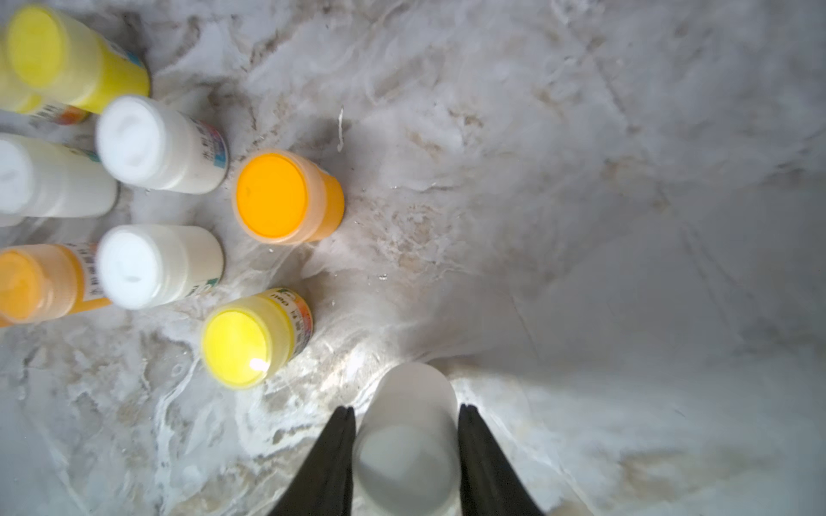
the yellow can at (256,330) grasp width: 0.031 m
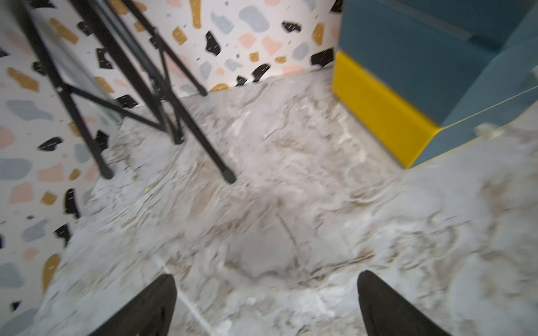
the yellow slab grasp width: 0.065 m
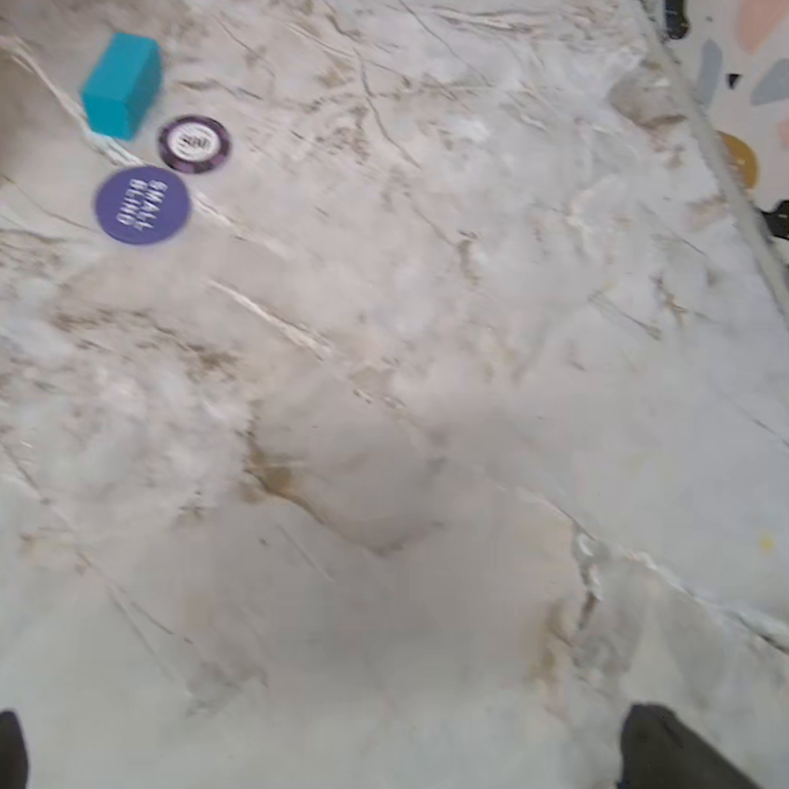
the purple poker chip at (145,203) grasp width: 0.047 m
